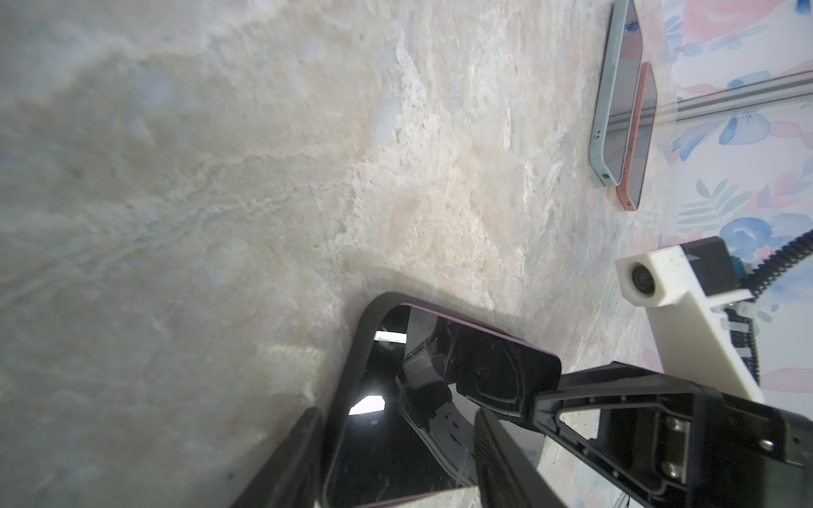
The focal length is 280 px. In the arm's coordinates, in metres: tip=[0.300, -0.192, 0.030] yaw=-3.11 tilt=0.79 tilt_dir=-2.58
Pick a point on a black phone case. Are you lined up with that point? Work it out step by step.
Black phone case: pixel (356, 352)
Going straight down, the gripper lands at: (373, 406)
Gap right in the picture ≈ -0.003 m
Gap up in the picture ≈ 0.019 m
Picture right, in the arm's axes = (cos(yaw), sin(yaw)) = (cos(-3.11), sin(-3.11)) = (-1.000, -0.032)
Picture up, in the arm's axes = (-sin(yaw), cos(yaw)) = (0.032, -1.000)
Move = gap right · picture right + gap up · picture up = -0.003 · (-1.000, -0.032) + 0.019 · (0.032, -1.000) = (0.004, -0.019) m
Target = tip + move = (0.300, -0.192) + (0.004, -0.019) = (0.304, -0.211) m
Distance to move = √(0.004² + (-0.019)²) = 0.019 m
Lined up (within 0.02 m)? 0.019 < 0.02, so yes
